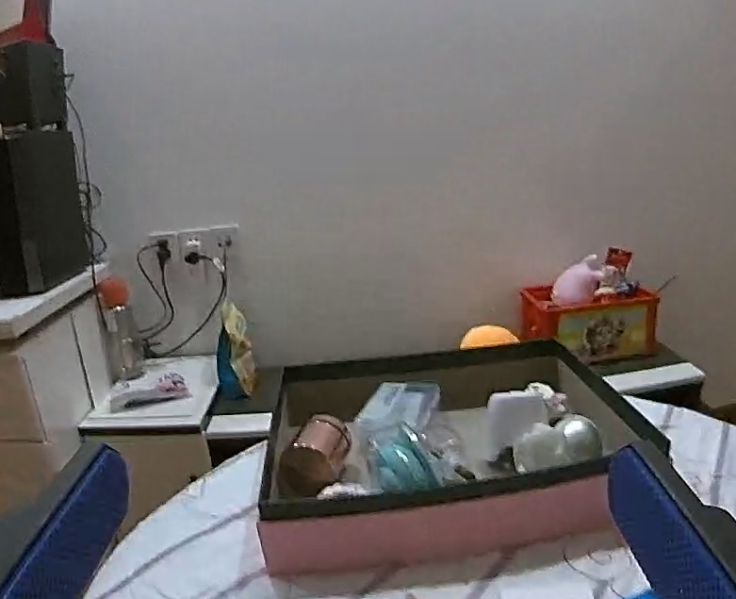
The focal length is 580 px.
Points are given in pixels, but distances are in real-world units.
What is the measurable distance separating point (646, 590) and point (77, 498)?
0.31m

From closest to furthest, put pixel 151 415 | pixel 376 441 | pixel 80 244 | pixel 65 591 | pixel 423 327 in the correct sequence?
pixel 65 591 → pixel 376 441 → pixel 151 415 → pixel 80 244 → pixel 423 327

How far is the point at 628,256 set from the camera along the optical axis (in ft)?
4.90

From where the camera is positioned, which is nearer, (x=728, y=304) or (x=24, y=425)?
(x=24, y=425)

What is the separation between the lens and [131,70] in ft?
4.41

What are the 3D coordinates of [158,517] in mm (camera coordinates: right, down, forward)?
(-161, 170, 408)

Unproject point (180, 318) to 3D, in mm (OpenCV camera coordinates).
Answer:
(-501, 53, 1499)

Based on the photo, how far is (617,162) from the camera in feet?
4.84

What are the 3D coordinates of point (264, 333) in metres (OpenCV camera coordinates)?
(-0.277, 0.091, 1.536)

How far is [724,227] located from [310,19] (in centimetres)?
135.1

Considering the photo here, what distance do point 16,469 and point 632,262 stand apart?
65.10 inches

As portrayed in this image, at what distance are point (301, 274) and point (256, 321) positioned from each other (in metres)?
0.17

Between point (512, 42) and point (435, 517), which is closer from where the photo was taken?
point (435, 517)

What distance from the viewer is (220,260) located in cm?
146.6

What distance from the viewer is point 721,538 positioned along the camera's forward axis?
0.235 ft

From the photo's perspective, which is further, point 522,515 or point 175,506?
point 175,506

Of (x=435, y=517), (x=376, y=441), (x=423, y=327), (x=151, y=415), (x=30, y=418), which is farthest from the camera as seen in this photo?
(x=423, y=327)

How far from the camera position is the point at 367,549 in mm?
347

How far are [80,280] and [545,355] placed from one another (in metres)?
1.11

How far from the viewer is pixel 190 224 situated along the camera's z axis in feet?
4.78

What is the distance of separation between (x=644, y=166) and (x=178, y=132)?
4.175ft

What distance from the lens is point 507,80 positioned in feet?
4.61

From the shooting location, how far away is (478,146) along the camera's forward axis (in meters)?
1.45
